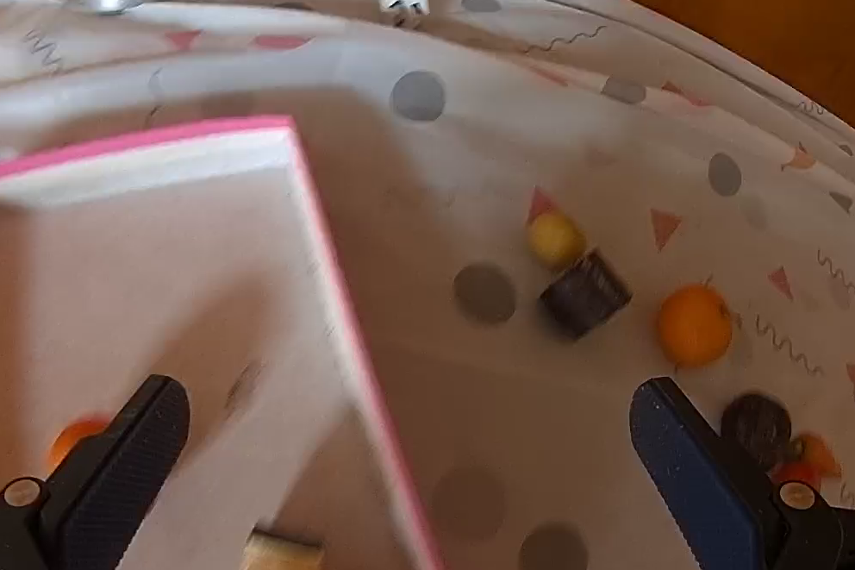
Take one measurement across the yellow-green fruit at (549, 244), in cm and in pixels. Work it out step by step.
True size ≈ 2.4 cm
Edge pixels: (536, 258), (573, 221)
Apparent size = √((573 - 536)² + (258 - 221)²) = 52 px
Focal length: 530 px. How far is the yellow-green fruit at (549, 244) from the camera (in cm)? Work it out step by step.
Depth = focal length · true size / apparent size = 530 · 2.4 / 52 = 24.5 cm
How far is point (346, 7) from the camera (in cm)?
33.7
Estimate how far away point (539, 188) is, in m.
0.28
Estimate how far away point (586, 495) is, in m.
0.19
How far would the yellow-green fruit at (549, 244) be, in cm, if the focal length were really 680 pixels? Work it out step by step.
Depth = focal length · true size / apparent size = 680 · 2.4 / 52 = 31.4 cm
